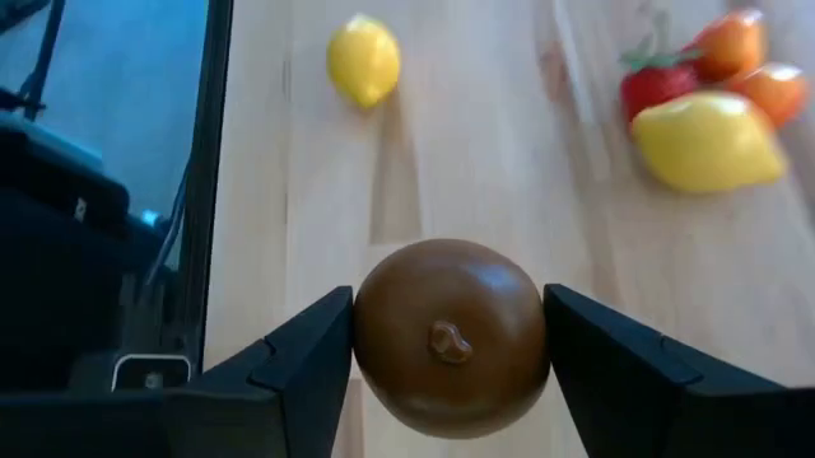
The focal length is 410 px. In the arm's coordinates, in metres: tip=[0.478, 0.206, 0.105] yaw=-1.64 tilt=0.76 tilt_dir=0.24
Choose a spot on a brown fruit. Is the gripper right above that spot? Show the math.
Brown fruit: at (448, 309)
Spot straight below the gripper: (455, 298)
Error right in the image ≈ 0.003 m
Error up in the image ≈ -0.007 m
Image right, in the arm's axes = (cos(yaw), sin(yaw)) = (cos(-1.64), sin(-1.64)) = (-0.069, -0.998)
Image up, in the arm's axes = (-sin(yaw), cos(yaw)) = (0.998, -0.069)
Move = error right × image right + error up × image up = 0.003 × (-0.069, -0.998) + (-0.007) × (0.998, -0.069) = (-0.007, -0.003) m
Target = tip + move = (0.478, 0.206) + (-0.007, -0.003) = (0.471, 0.203) m
Distance to move = √((-0.007)² + (-0.003)²) = 0.008 m
Lined up (within 0.02 m)? 0.008 < 0.02, so yes
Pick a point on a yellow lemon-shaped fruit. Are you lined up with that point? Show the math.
Yellow lemon-shaped fruit: at (703, 135)
Spot straight below the gripper: (455, 298)
Error right in the image ≈ 0.097 m
Error up in the image ≈ 0.079 m
Image right, in the arm's axes = (cos(yaw), sin(yaw)) = (cos(-1.64), sin(-1.64)) = (-0.069, -0.998)
Image up, in the arm's axes = (-sin(yaw), cos(yaw)) = (0.998, -0.069)
Move = error right × image right + error up × image up = 0.097 × (-0.069, -0.998) + 0.079 × (0.998, -0.069) = (0.072, -0.102) m
Target = tip + move = (0.478, 0.206) + (0.072, -0.102) = (0.550, 0.104) m
Distance to move = √(0.072² + (-0.102)²) = 0.125 m
Lined up (within 0.02 m)? 0.125 ≥ 0.02, so no
